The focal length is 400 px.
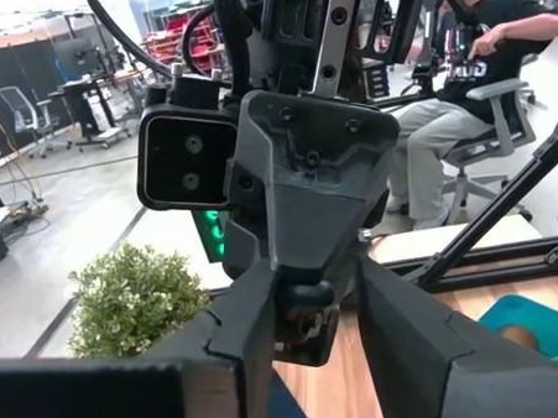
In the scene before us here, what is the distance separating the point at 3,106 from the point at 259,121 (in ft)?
18.74

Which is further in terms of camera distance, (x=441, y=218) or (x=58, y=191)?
(x=58, y=191)

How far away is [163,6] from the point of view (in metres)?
5.13

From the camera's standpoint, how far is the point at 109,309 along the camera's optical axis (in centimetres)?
47.3

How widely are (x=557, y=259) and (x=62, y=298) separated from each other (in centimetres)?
266.9

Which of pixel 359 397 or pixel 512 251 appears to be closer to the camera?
pixel 359 397

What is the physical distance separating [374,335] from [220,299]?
36 millimetres

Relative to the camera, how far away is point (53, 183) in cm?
482.3

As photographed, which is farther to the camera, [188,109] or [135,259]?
[135,259]

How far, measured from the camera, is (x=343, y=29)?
169 millimetres

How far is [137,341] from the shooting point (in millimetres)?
475

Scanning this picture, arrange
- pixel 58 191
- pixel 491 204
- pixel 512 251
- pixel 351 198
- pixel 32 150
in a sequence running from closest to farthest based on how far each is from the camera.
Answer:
pixel 351 198
pixel 491 204
pixel 512 251
pixel 58 191
pixel 32 150

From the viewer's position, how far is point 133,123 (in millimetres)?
5809

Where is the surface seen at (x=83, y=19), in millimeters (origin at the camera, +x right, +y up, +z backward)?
(-2585, 2515, -5312)

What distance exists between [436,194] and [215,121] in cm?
190.8

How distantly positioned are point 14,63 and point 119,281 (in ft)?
18.31

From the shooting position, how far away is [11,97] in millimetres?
4781

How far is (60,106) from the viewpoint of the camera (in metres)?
5.40

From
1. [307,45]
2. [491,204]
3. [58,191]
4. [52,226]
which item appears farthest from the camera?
[58,191]

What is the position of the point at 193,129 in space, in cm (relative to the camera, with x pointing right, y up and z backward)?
(-4.1, 3.8, -19.3)

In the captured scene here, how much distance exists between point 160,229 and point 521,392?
10.538 feet

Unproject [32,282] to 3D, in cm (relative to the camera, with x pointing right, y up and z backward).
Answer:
(-171.8, -51.4, -280.6)

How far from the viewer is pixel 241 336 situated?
0.06 meters
